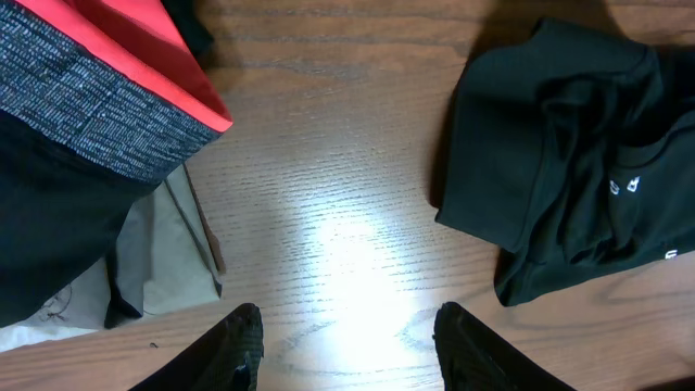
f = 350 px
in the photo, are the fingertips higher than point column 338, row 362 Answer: yes
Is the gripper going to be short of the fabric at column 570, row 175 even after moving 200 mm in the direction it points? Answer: no
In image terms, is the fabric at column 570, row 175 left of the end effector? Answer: no
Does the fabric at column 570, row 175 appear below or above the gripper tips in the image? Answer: above
